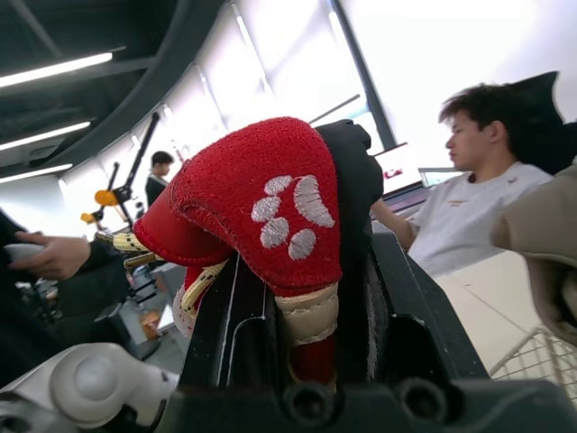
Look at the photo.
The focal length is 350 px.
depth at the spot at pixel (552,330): 23.7 centimetres
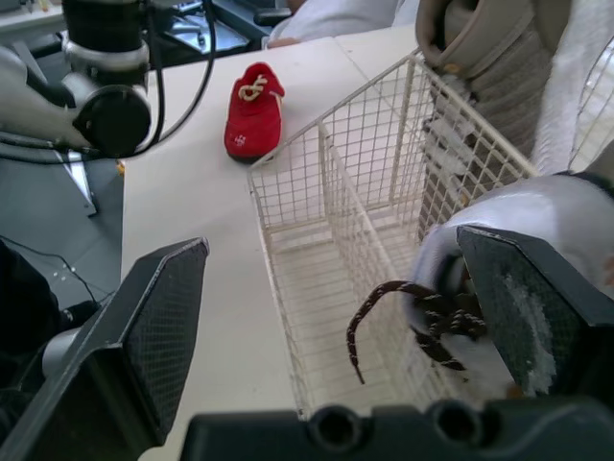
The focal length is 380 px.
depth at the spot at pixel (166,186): 46.4 centimetres
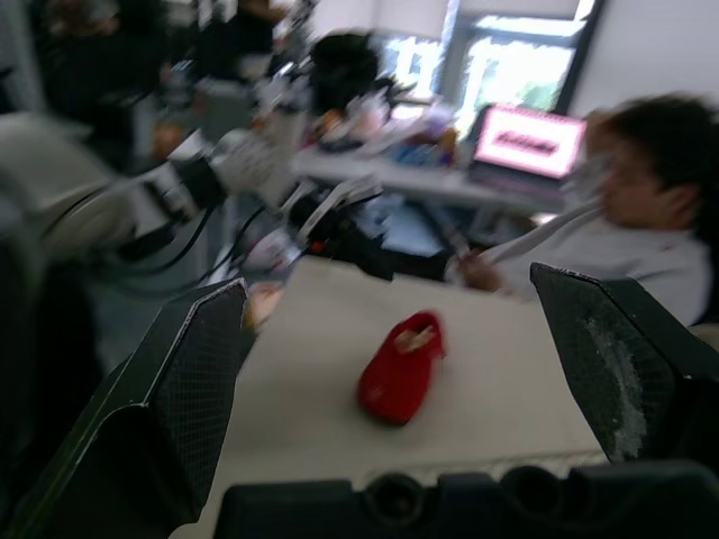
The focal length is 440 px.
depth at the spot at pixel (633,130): 84.2 centimetres
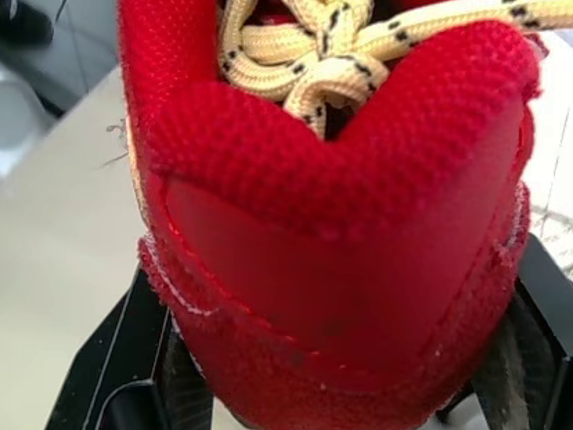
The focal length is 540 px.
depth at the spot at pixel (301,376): 6.1 centimetres
